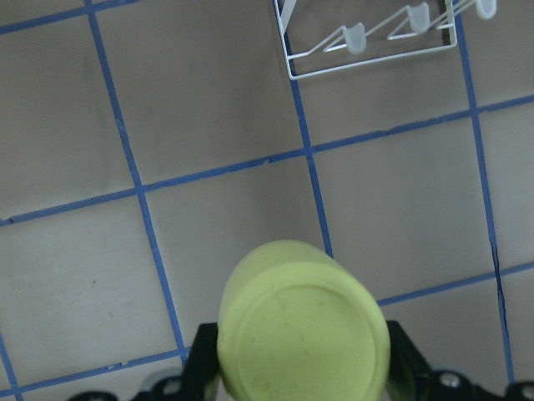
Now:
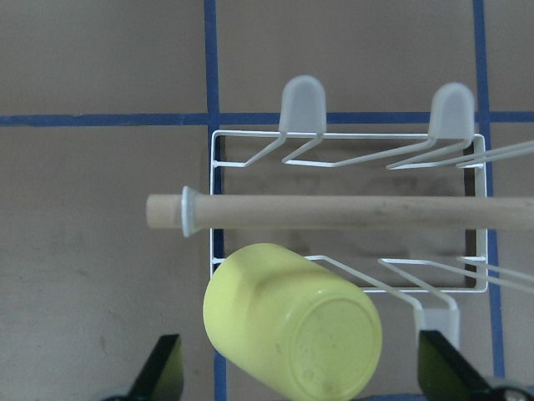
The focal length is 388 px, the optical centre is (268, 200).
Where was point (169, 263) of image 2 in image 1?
[260, 69]
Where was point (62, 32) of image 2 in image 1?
out of view
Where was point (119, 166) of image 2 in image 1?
[217, 14]
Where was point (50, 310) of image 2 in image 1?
[197, 111]
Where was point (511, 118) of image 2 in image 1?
out of view
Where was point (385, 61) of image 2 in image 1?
out of view
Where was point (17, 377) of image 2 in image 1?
[187, 154]
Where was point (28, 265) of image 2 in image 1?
[178, 87]
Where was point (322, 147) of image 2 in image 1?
out of view
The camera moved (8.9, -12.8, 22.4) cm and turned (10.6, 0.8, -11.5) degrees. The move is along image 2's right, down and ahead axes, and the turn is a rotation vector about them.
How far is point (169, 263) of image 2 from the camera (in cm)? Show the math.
Same point in image 1: (260, 69)
Lens distortion: small
With the camera's turn undone = (260, 69) rotated by (-10.6, -0.8, 11.5) degrees = (273, 145)
Parallax in y = 145 - 263 = -118 px
Pixels from centre = 145 - 200 = -55 px
Depth = (focal length × move down - pixels from centre × move ahead) / parallax = (388 × (-12.8) - (-55) × 22.4) / (-118) = (-4966.4 - (-1232)) / (-118) = -3734.4 / (-118) = 31.6 cm
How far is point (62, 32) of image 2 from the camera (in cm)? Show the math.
Same point in image 1: out of view, so can't triangulate
Depth ≈ 32.2 cm
